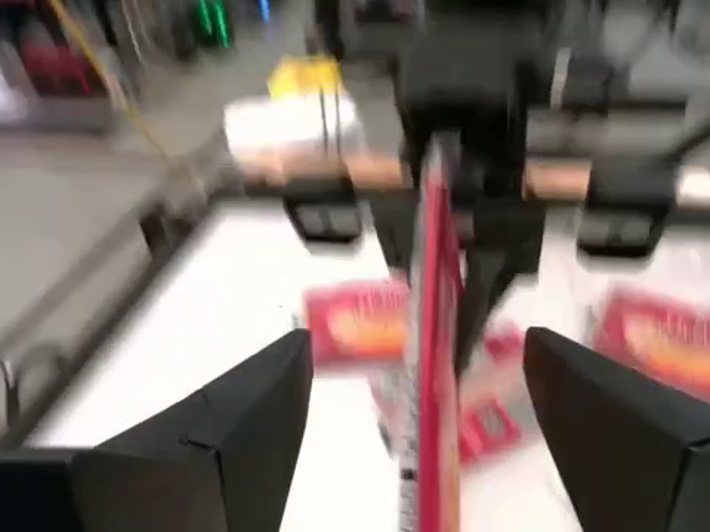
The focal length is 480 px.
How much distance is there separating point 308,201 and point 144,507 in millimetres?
211

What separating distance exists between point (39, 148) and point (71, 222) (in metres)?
1.081

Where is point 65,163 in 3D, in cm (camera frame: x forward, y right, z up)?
(289.5, -169.6, 60.4)

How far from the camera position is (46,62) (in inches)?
140.87

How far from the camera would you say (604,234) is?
22.7cm

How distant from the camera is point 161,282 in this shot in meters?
0.561

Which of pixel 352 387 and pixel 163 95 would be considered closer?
pixel 352 387

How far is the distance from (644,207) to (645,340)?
284mm

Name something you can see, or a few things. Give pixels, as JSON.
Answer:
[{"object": "edge-on bag", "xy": [438, 281]}]

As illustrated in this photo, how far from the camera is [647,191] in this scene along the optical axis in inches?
7.50

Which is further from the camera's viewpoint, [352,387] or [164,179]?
[164,179]

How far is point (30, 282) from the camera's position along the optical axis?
2.003 metres

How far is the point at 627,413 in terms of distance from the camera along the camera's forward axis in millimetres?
68

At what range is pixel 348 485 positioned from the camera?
0.353 m

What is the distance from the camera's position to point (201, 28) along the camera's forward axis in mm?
4498

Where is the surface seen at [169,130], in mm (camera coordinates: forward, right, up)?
(3202, -1211, 885)

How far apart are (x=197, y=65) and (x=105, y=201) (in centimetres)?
238.1

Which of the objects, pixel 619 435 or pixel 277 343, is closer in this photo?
pixel 619 435
